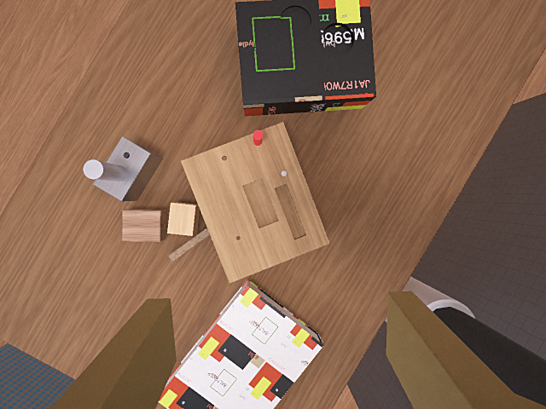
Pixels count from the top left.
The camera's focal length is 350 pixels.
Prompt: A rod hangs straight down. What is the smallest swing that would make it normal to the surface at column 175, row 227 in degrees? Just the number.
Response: 0

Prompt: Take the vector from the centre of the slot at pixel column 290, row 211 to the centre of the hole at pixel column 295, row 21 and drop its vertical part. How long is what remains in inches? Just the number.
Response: 9

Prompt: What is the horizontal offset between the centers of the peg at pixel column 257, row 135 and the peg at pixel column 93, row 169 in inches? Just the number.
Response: 6

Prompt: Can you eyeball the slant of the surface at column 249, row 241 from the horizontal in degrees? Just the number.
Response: 0

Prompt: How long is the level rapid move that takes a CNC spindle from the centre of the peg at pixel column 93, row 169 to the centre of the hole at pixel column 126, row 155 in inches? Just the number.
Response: 1

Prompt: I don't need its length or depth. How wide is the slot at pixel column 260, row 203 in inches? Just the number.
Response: 1

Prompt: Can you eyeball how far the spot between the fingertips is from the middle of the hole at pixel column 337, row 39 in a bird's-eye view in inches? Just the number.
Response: 10

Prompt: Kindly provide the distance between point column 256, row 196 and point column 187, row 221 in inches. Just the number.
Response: 4

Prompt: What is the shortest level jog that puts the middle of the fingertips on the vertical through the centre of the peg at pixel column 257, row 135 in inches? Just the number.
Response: 4

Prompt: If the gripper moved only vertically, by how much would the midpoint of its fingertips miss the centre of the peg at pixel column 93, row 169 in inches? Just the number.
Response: 7

